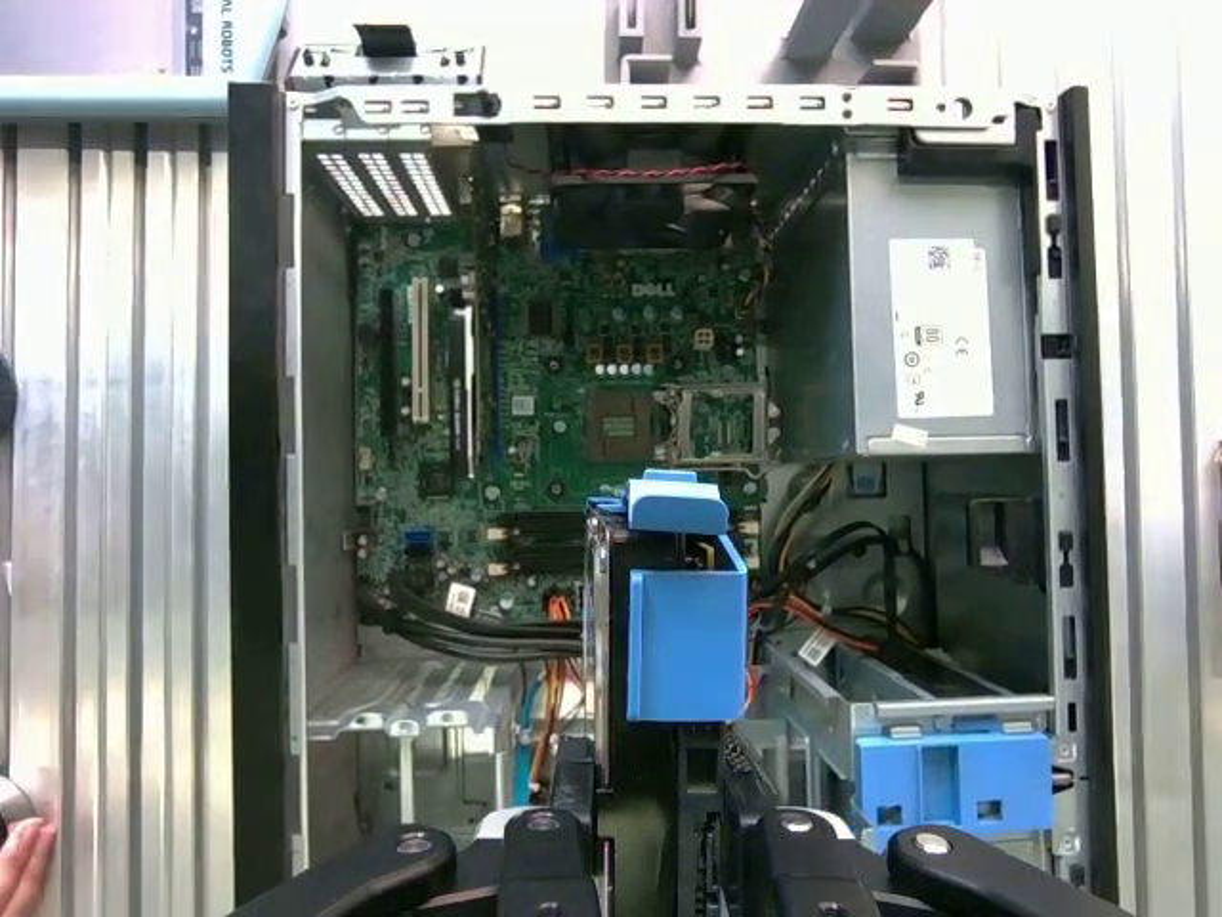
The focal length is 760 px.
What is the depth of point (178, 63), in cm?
44.6
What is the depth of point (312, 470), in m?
0.385
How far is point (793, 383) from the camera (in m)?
0.413
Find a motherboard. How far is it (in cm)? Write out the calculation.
Pixel: (531, 373)
Edges: (358, 417), (771, 420)
Size in the image = √((771 - 358)² + (420 - 417)²) = 413 px
Actual size ≈ 24.4 cm
Depth = focal length · actual size / size in the image = 760 · 24.4 / 413 = 44.9 cm
